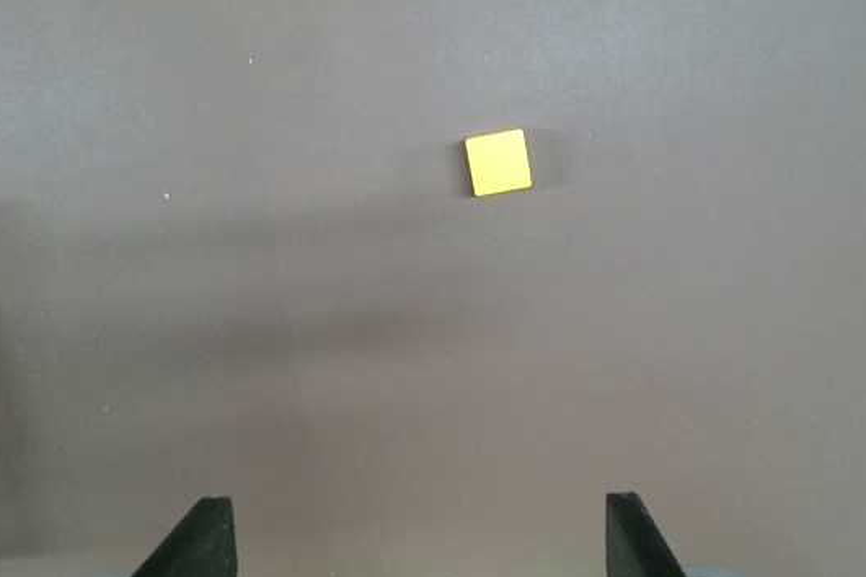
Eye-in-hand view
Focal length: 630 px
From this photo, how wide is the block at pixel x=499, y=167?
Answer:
about 5.0 cm
